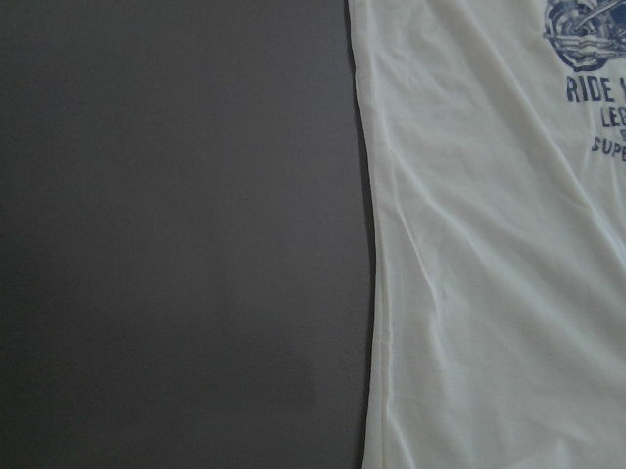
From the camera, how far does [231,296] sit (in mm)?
215

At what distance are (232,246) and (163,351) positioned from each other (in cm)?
5.7

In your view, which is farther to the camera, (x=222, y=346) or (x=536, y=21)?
(x=536, y=21)

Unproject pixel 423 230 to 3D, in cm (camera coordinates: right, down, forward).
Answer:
(5.7, -0.2, 23.8)

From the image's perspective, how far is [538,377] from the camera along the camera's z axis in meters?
0.235

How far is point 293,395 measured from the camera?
0.212 metres

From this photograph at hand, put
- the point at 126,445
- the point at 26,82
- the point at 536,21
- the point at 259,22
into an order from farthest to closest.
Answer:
the point at 536,21 → the point at 259,22 → the point at 26,82 → the point at 126,445

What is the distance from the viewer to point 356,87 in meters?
0.249

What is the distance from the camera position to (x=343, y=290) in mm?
226

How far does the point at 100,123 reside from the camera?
0.724ft

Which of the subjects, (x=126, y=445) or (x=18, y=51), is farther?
(x=18, y=51)

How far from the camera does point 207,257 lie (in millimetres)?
217

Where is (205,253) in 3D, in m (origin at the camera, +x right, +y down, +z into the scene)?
(-0.051, 0.009, 0.217)

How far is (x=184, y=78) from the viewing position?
0.233 m

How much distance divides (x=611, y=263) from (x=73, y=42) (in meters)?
0.306

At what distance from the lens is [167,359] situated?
0.205 metres

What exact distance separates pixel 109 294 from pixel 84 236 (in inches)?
1.16

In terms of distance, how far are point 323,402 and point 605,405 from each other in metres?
0.151

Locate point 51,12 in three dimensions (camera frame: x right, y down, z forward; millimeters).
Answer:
(-130, -111, 227)

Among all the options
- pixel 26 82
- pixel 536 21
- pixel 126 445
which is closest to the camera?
pixel 126 445

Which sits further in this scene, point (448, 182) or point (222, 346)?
point (448, 182)

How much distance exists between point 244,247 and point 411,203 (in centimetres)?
8.9

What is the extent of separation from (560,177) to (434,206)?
0.079 metres
